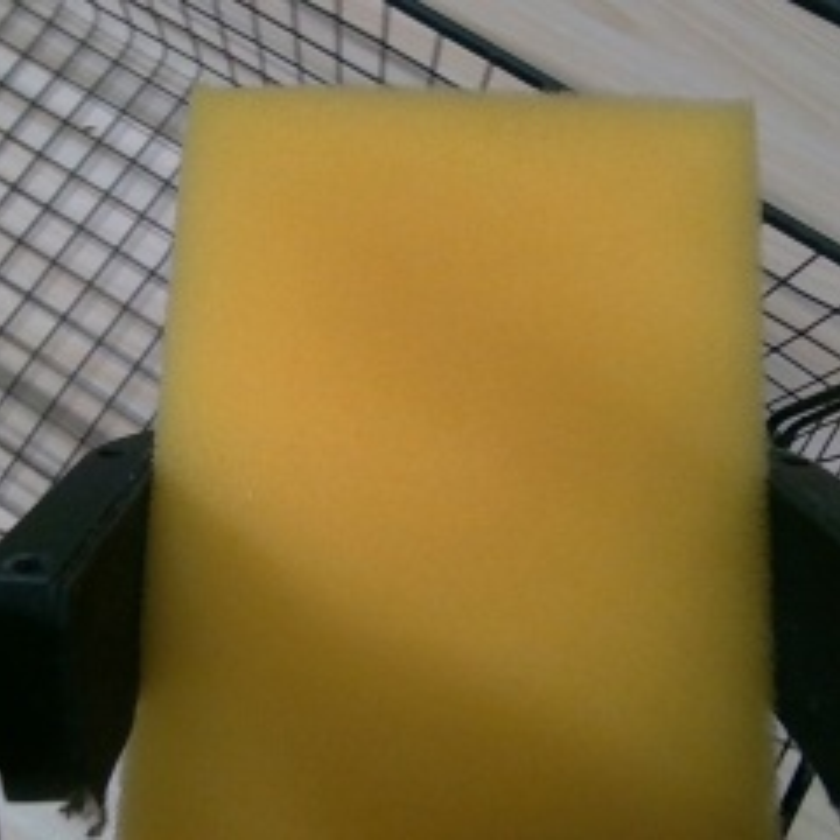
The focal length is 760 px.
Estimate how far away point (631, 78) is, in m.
0.241
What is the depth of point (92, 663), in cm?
6.4
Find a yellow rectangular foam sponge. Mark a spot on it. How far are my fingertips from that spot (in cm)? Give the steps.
Where the fingertips would meet: pixel (422, 464), depth ≈ 11.2 cm
Yellow rectangular foam sponge: pixel (453, 621), depth ≈ 7.1 cm
Ahead = object depth - fingertip depth = 7.1 - 11.2 = -4.1 cm
Right of the fingertips ≈ 0.0 cm
Down from the fingertips ≈ 1.2 cm
Distance = √(ahead² + right² + down²) = √((-4.1)² + 0.0² + 1.2²) = 4.3 cm
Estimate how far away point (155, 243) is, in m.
0.227
